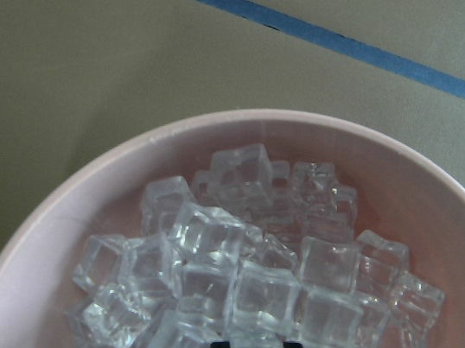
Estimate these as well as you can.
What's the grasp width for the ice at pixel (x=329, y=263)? ~2.5 centimeters.
